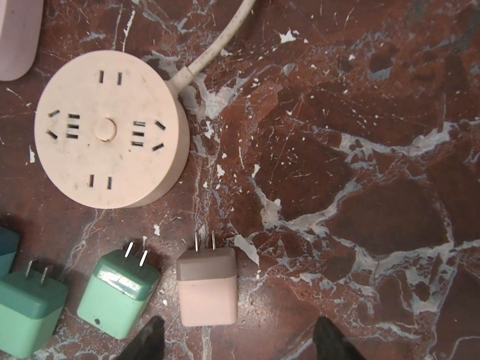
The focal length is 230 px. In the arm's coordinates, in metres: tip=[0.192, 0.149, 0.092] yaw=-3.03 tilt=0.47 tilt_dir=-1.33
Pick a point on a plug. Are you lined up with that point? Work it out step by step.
Plug: pixel (206, 268)
Spot straight below the gripper: (241, 265)
Offset right in the image ≈ -0.024 m
Offset up in the image ≈ 0.005 m
Image right, in the arm's axes = (cos(yaw), sin(yaw)) = (cos(-3.03), sin(-3.03)) = (-0.994, -0.111)
Image up, in the arm's axes = (-sin(yaw), cos(yaw)) = (0.111, -0.994)
Move = offset right · image right + offset up · image up = -0.024 · (-0.994, -0.111) + 0.005 · (0.111, -0.994) = (0.024, -0.002) m
Goal = tip + move = (0.192, 0.149) + (0.024, -0.002) = (0.216, 0.147) m
Distance to move = √(0.024² + (-0.002)²) = 0.024 m
Lined up (within 0.02 m)? 0.024 ≥ 0.02, so no
